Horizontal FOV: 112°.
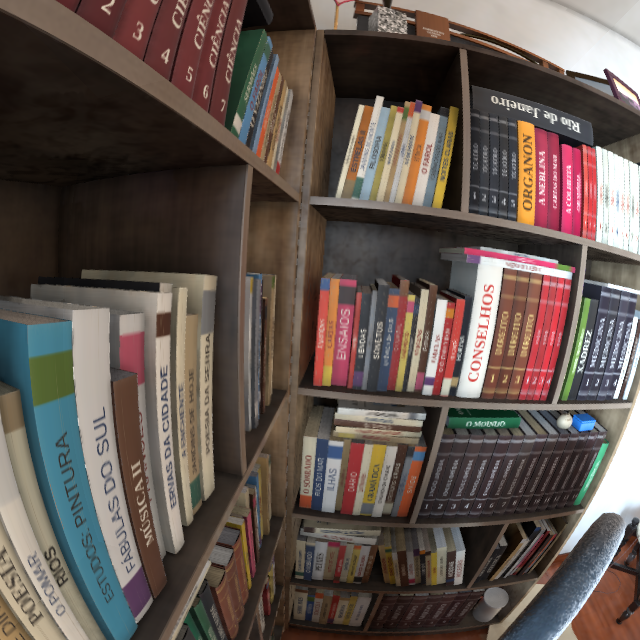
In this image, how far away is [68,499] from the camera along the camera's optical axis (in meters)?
0.12

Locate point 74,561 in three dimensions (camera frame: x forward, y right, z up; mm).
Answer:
(113, -141, -138)

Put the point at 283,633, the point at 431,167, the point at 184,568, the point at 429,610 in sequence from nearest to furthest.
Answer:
the point at 184,568, the point at 431,167, the point at 429,610, the point at 283,633

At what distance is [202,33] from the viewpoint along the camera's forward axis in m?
0.18

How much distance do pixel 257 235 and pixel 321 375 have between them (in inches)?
12.19

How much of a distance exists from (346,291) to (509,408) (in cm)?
44.4

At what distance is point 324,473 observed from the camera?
73.3 cm

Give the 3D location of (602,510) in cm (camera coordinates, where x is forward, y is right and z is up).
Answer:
(102.5, 144.8, -97.6)

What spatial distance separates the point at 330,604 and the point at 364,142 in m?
1.40

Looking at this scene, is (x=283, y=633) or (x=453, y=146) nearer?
(x=453, y=146)

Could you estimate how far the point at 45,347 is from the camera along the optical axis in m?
0.11

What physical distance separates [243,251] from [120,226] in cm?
16.3

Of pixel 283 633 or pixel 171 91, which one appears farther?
pixel 283 633

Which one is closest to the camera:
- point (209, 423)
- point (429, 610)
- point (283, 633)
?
point (209, 423)

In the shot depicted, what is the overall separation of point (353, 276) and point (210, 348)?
46.8 centimetres

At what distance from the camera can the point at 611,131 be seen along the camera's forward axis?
0.57 meters

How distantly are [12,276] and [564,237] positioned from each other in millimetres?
927

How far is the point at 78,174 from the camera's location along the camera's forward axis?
27.7 cm

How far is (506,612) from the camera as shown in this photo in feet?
2.65

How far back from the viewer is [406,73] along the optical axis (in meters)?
0.63

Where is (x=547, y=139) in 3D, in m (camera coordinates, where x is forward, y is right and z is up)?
(0.523, 0.503, 0.399)

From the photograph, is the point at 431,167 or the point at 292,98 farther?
the point at 431,167

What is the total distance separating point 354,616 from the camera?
0.88 meters
